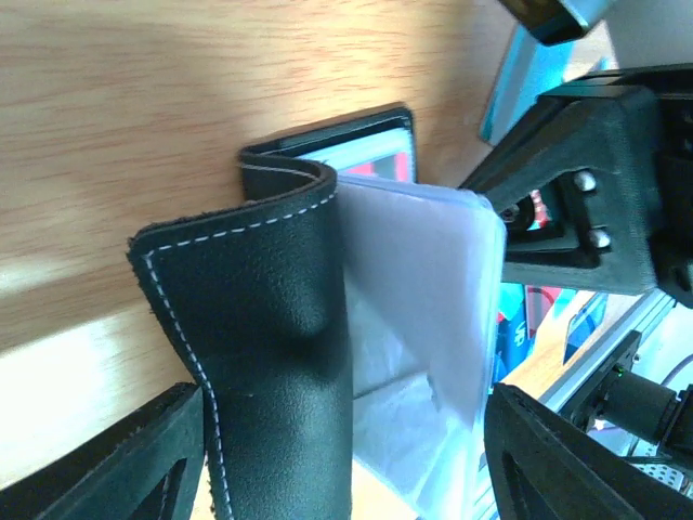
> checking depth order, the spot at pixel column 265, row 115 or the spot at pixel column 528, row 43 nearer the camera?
The spot at pixel column 265, row 115.
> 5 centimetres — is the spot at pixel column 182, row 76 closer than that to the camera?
No.
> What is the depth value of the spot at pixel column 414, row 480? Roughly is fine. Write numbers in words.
Eleven centimetres.
